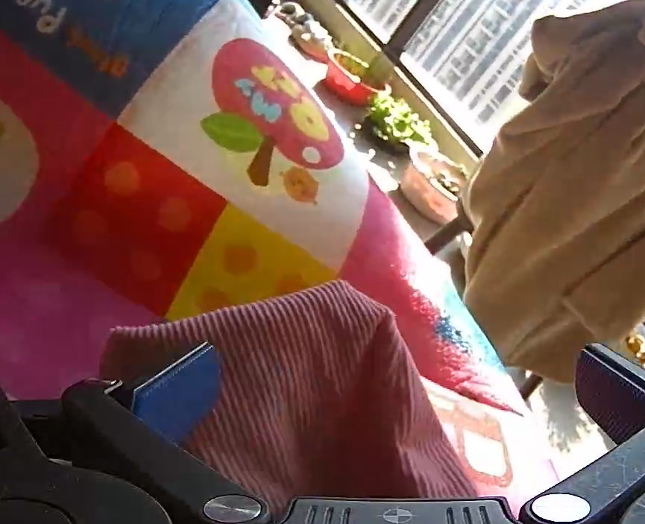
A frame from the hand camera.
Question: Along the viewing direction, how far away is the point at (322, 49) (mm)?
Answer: 2534 mm

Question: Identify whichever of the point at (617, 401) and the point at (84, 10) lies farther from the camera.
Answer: The point at (84, 10)

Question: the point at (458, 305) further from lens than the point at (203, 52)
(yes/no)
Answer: Yes

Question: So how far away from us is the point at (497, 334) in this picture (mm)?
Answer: 991 mm

